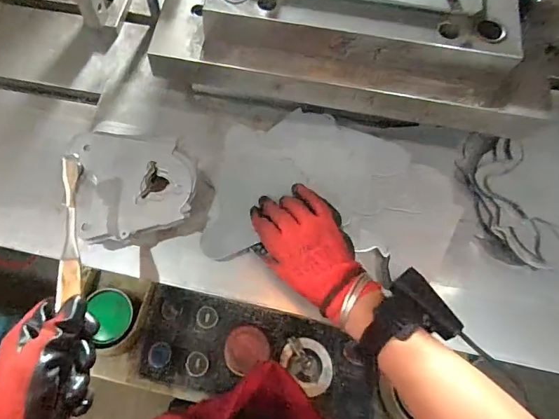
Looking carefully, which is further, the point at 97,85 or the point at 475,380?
the point at 97,85

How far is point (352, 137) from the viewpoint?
1.820ft

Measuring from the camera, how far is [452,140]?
0.60m

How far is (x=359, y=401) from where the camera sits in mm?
576

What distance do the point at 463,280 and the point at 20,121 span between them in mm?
629

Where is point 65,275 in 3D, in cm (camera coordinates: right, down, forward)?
(-18.5, 5.7, 34.3)

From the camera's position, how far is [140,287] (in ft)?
1.93

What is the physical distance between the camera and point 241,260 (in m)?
0.54

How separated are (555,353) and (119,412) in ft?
3.39

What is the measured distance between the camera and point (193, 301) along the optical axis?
1.910 ft

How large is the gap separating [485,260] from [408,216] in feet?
0.40

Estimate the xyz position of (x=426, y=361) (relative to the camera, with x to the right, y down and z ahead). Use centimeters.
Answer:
(12.0, 12.6, 39.5)

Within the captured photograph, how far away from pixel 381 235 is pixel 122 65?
0.45m

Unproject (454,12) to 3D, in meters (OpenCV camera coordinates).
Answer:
(0.174, -0.202, 0.435)

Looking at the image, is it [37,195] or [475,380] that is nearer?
[475,380]

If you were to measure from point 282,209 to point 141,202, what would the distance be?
163 mm

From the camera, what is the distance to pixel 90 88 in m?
0.57

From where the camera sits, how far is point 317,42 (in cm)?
44.4

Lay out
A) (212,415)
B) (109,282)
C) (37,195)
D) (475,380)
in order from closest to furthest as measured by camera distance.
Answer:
(475,380) → (212,415) → (37,195) → (109,282)

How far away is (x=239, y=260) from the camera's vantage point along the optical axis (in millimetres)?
536

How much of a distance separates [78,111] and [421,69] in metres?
0.45

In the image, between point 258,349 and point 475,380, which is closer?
point 475,380

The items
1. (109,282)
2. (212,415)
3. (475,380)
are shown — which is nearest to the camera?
(475,380)
